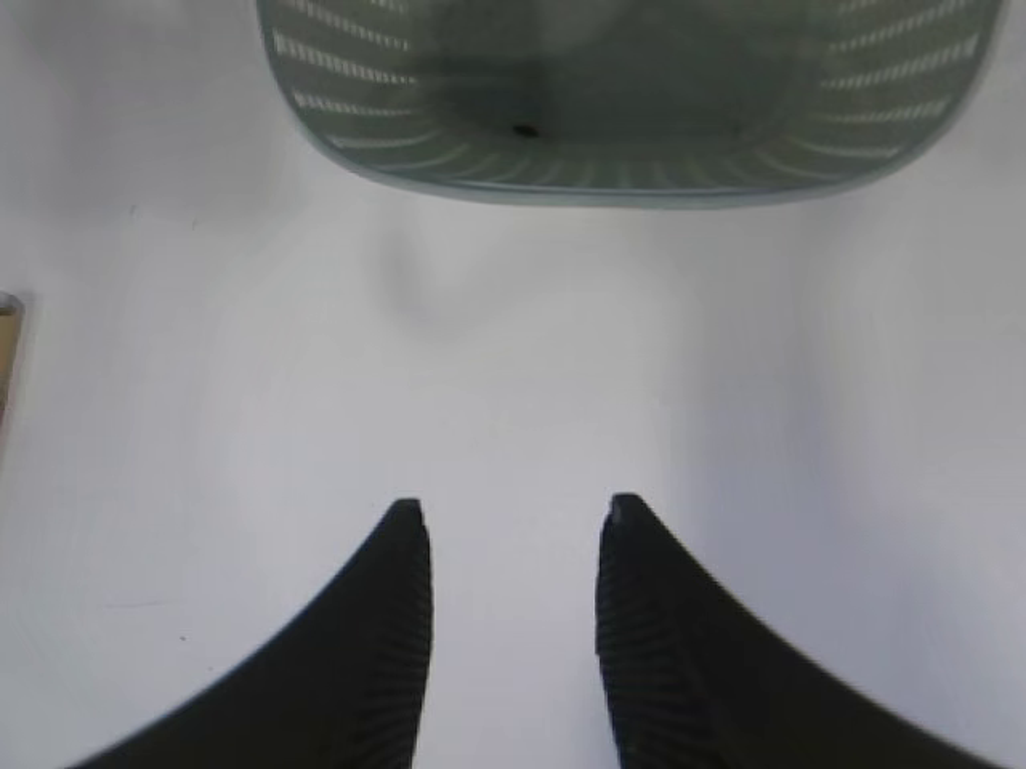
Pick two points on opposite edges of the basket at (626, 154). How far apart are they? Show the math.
Real span ≈ 13.5 cm
Edge pixels: (287, 104), (964, 104)
Span in the image = 964 - 287 = 677 px
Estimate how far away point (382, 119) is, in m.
0.21
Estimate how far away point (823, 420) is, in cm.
25.4
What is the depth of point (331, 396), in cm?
27.4
